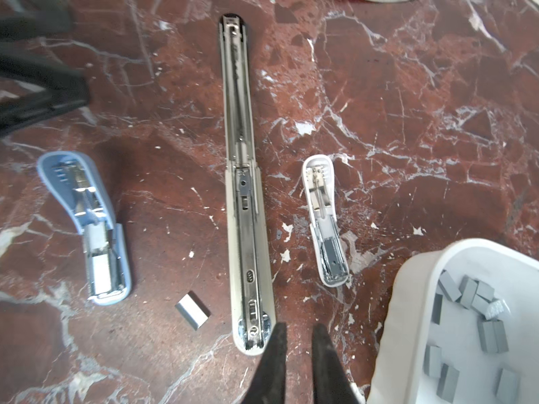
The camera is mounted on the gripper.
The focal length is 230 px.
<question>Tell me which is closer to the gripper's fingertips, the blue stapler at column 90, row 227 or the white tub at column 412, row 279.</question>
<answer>white tub</answer>
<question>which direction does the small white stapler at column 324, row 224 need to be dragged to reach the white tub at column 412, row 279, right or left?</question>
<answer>right</answer>
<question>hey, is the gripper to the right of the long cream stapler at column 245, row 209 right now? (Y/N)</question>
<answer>Y</answer>
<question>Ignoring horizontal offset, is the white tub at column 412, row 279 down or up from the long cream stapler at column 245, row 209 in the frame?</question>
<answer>down</answer>
